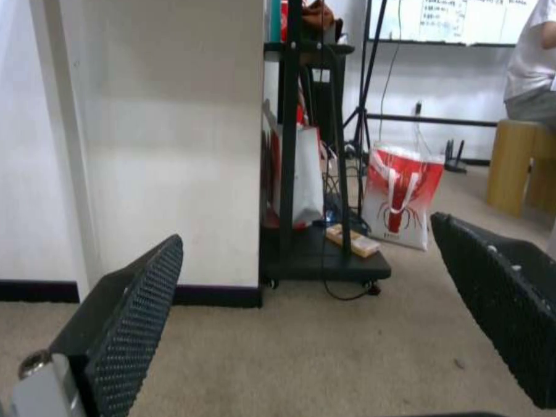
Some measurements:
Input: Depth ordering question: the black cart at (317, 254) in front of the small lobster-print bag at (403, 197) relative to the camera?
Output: yes
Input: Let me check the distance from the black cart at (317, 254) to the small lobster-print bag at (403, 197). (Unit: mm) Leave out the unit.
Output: 474
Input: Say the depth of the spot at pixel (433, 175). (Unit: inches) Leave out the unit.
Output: 47.0
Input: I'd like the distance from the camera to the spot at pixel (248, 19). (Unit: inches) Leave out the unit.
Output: 27.4
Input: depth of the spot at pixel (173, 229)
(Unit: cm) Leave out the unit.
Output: 80.7
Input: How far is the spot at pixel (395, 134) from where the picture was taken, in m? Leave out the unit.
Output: 2.821
